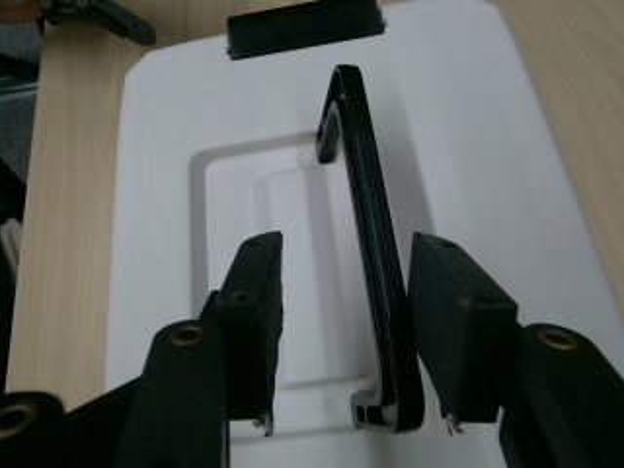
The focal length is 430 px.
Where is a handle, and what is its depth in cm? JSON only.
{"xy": [369, 254], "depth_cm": 10.0}
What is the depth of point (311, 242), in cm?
15.7
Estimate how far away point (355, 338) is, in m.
0.142
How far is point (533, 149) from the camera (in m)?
0.156
